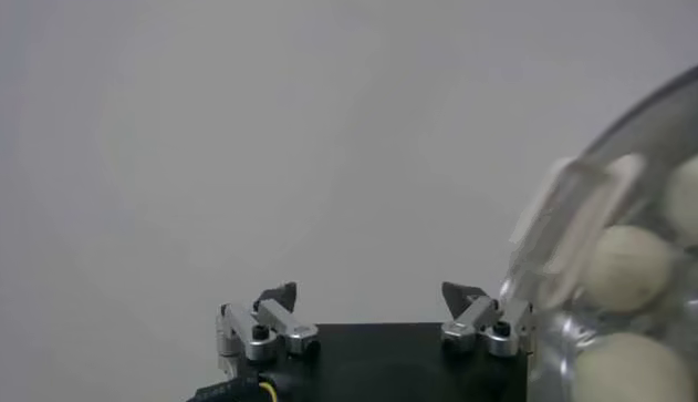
Tell me if the spot at pixel column 165, row 232 is beyond 1000 mm from the camera.
[A] Yes [B] No
B
Measure the straight-line distance from the spot at pixel column 92, row 125 to the spot at pixel column 519, row 206.
[A] 717 mm [B] 1148 mm
A
Using depth, how far is the spot at pixel column 113, row 193 from the spot at pixel column 165, row 232?
[A] 32 mm [B] 48 mm [C] 73 mm [D] 112 mm
D
Judge whether the spot at pixel column 450, row 258 lies more than 290 mm away from the camera.
[A] Yes [B] No
A
Say the depth of the spot at pixel column 92, row 125.
[A] 1276 mm [B] 606 mm
B
If you stretched a string from the spot at pixel column 450, row 258 straight to the spot at pixel column 444, row 191, how long would it be?
[A] 111 mm [B] 240 mm [C] 163 mm
A
I'm checking: the spot at pixel column 444, row 191 further than 300 mm from the camera?
[A] Yes [B] No
A
please estimate depth for the spot at pixel column 113, row 193
[A] 5225 mm [B] 2575 mm [C] 625 mm [D] 1269 mm
C
